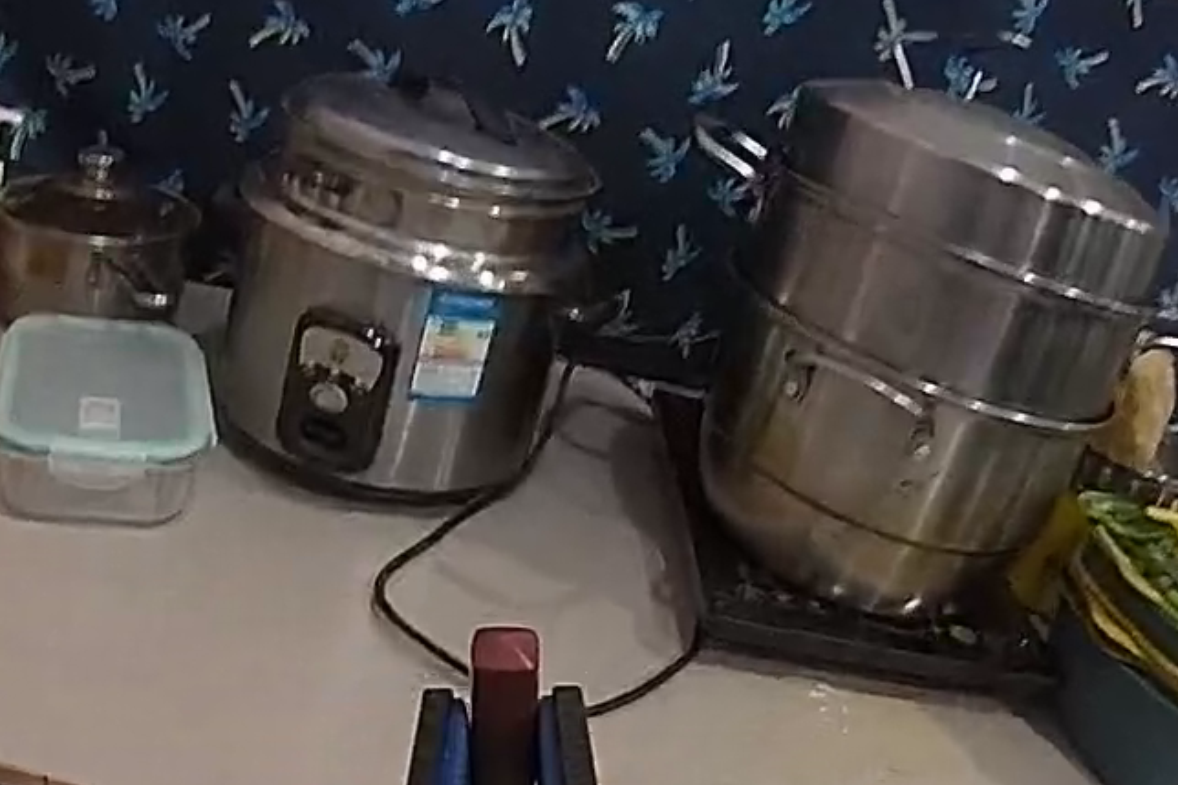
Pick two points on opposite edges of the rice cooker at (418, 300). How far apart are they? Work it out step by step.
Physical size: about 22.4 cm
Edges: (237, 256), (557, 334)
Apparent size = sqrt((557 - 237)^2 + (334 - 256)^2) = 329 px
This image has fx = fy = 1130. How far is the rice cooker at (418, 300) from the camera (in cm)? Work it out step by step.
Distance from the camera = focal length * physical size / apparent size = 1130 * 22.4 / 329 = 76.9 cm
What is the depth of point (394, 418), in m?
0.734
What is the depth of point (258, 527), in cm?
72.7
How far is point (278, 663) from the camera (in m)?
0.611
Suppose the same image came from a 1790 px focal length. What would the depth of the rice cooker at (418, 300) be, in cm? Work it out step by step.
Distance from the camera = focal length * physical size / apparent size = 1790 * 22.4 / 329 = 121.9 cm
